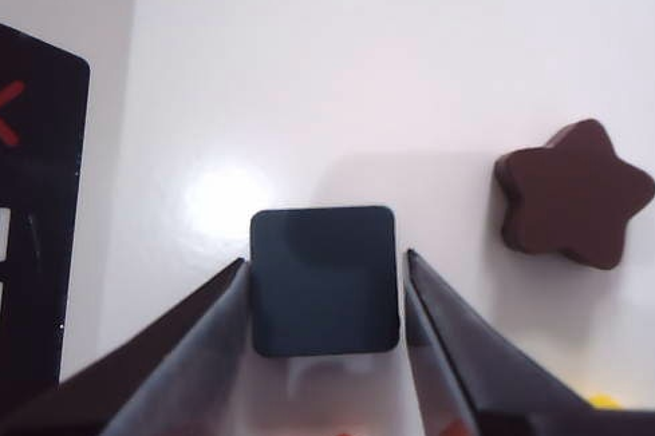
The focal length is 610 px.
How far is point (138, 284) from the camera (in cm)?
14.7
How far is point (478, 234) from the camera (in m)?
0.143
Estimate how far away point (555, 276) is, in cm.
14.2
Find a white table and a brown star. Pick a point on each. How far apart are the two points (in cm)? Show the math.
White table: pixel (461, 18), depth ≈ 14.5 cm
Brown star: pixel (576, 193), depth ≈ 13.3 cm
Offset in the image plane ≈ 4.7 cm
Depth offset = 14.5 - 13.3 = 1.2 cm
Distance = sqrt(offset in the image plane^2 + depth offset^2) = sqrt(4.7^2 + 1.2^2) = 4.9 cm
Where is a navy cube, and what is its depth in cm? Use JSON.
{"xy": [324, 280], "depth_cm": 12.8}
